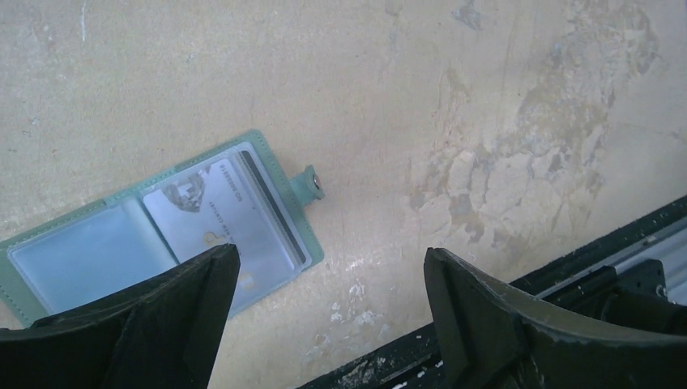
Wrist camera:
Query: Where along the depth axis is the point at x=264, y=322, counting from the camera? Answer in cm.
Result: 24.4
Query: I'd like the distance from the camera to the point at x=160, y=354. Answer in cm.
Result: 8.7
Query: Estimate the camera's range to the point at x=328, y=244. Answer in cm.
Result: 26.1
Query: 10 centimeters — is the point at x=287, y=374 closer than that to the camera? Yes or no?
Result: no
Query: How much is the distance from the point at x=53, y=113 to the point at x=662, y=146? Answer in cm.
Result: 60.0
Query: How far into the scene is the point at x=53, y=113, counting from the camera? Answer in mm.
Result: 195
